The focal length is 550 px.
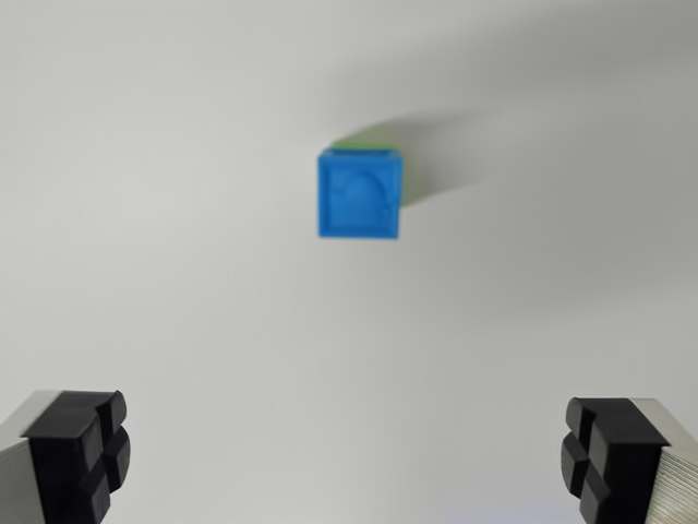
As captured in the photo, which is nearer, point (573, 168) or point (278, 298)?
point (573, 168)

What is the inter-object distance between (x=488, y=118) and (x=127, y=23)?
0.289m

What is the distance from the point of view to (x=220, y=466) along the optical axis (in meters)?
0.540

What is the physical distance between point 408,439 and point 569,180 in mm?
276

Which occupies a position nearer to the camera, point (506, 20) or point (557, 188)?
point (506, 20)

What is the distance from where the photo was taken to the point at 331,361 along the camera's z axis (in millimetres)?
505

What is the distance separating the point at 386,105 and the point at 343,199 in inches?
4.69

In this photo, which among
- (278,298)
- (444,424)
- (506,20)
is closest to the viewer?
(506,20)

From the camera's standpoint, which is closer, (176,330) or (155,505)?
(176,330)

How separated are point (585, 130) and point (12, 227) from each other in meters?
0.481

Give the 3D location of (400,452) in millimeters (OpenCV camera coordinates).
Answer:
(41, 181, 532)

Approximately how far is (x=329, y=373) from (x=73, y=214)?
26.0 cm

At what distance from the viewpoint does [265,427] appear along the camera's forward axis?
1.725 ft

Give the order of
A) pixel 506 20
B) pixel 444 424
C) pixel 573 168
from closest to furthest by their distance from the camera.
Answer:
pixel 506 20, pixel 573 168, pixel 444 424

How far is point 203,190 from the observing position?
18.16 inches

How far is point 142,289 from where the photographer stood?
48.8 centimetres

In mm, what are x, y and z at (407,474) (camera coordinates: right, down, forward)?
(48, 205, 539)

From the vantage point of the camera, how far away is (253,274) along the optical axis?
1.580 feet

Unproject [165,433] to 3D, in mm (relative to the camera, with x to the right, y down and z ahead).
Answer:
(-183, 162, 530)

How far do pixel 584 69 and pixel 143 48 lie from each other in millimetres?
341

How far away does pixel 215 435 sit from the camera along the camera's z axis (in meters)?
0.529

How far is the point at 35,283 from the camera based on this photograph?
48.8cm

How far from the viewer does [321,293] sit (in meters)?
0.485
